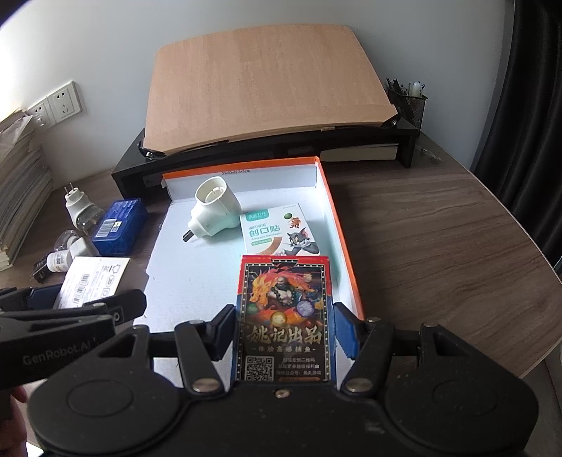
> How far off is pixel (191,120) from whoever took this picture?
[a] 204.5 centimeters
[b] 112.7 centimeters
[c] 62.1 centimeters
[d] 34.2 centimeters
[d]
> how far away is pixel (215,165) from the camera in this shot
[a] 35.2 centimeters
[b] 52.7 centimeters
[a]
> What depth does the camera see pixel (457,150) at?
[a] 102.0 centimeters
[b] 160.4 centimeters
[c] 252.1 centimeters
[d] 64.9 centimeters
[d]
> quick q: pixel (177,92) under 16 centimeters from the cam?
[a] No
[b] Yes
[a]
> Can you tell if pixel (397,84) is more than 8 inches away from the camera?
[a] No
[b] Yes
[b]
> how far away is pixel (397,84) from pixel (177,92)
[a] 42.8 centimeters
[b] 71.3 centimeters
[a]
